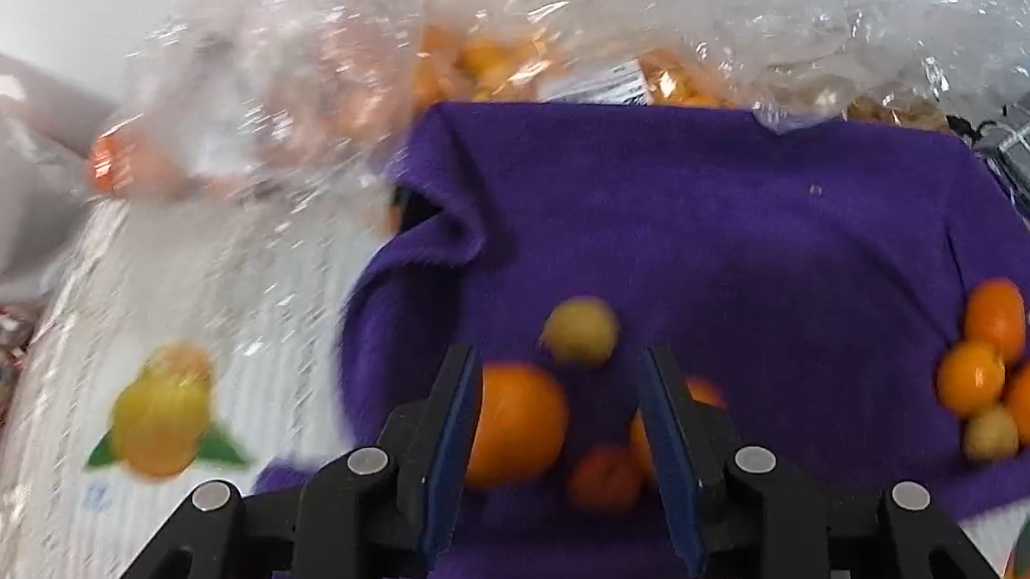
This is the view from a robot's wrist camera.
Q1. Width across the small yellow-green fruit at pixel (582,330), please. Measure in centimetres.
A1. 2.7 centimetres

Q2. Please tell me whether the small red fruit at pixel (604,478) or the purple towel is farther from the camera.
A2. The purple towel

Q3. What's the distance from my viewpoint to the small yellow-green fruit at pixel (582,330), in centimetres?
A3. 18.5 centimetres

